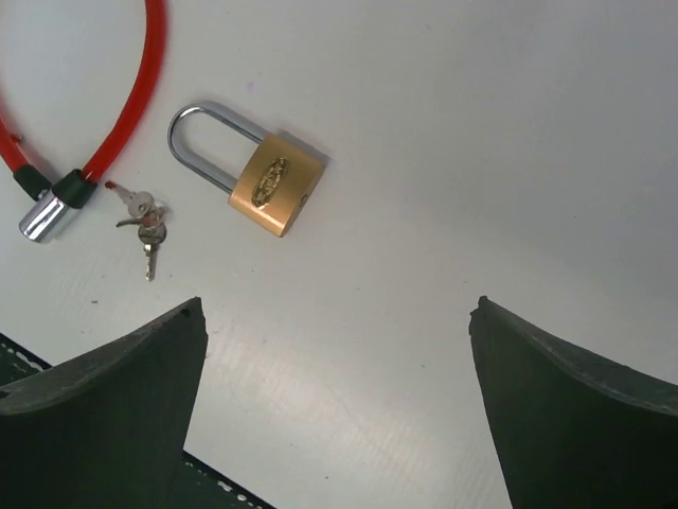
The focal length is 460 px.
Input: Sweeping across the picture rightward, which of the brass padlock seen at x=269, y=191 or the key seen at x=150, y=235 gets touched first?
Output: the key
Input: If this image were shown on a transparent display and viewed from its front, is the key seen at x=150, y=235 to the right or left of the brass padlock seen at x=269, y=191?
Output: left
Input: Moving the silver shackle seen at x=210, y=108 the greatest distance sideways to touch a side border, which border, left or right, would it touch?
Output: right
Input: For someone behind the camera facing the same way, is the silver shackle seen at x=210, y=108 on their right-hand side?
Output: no
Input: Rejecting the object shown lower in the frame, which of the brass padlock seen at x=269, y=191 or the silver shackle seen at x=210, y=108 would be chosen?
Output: the silver shackle
